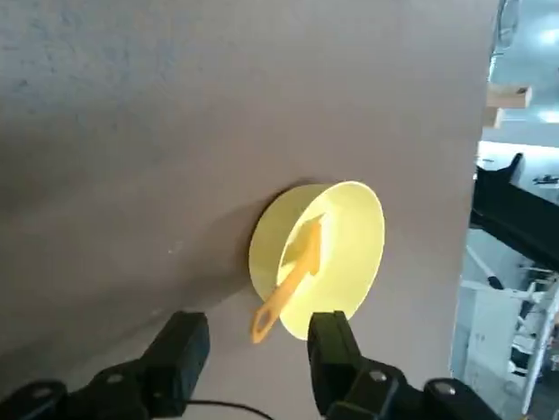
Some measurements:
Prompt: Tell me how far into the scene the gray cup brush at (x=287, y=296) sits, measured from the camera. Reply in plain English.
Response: Approximately 212 millimetres.

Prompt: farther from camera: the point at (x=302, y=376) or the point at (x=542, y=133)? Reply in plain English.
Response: The point at (x=542, y=133) is the more distant one.

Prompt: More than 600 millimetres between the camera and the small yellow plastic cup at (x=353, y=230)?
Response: no

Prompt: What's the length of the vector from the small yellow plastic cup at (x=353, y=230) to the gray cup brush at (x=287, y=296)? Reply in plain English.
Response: About 105 millimetres.

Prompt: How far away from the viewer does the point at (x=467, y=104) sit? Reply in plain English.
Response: 447 millimetres.

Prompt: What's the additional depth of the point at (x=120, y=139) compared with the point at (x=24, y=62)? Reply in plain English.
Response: It's 31 millimetres deeper.

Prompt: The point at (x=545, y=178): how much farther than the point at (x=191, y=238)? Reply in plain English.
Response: Something like 1738 millimetres.

